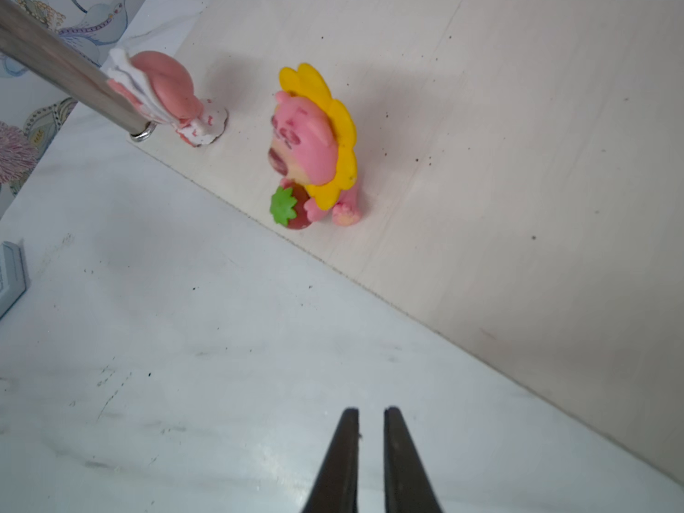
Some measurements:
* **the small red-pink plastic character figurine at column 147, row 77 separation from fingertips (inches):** 8.0
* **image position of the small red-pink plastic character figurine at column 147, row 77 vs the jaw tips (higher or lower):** higher
